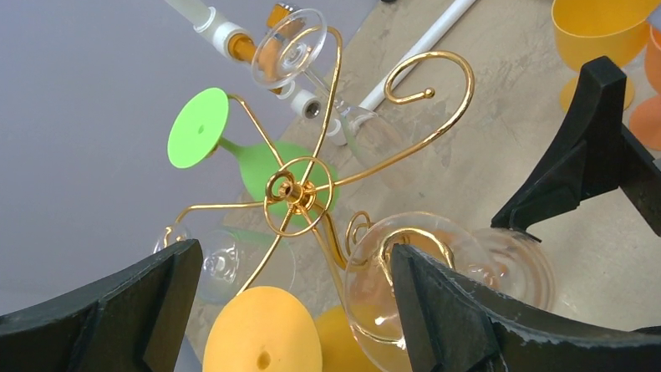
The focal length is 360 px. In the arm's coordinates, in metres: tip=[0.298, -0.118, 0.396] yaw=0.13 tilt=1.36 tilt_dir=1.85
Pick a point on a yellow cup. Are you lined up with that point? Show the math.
Yellow cup: at (599, 11)
Where the gripper would land if lowered vertically: (485, 326)
Gap right in the picture ≈ 0.191 m
Gap up in the picture ≈ 0.284 m
Picture right, in the arm's axes = (cos(yaw), sin(yaw)) = (cos(0.13), sin(0.13)) = (0.992, 0.130)
Picture up, in the arm's axes = (-sin(yaw), cos(yaw)) = (-0.130, 0.992)
Move = gap right · picture right + gap up · picture up = 0.191 · (0.992, 0.130) + 0.284 · (-0.130, 0.992) = (0.153, 0.307) m
New position = tip + move = (0.298, -0.118) + (0.153, 0.307) = (0.451, 0.189) m
Distance to move = √(0.153² + 0.307²) = 0.343 m
Lined up (within 0.02 m)? 0.343 ≥ 0.02, so no
